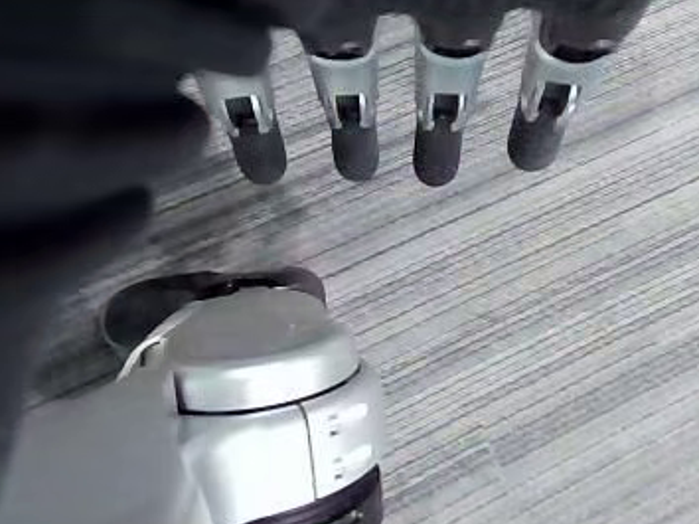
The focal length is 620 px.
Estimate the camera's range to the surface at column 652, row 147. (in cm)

58.8 cm

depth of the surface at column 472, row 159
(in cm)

57.3 cm

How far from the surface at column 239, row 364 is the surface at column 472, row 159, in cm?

38.1 cm

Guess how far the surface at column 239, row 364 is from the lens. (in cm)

25.6 cm

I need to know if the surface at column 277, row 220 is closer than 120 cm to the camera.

yep

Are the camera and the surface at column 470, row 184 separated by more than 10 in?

yep

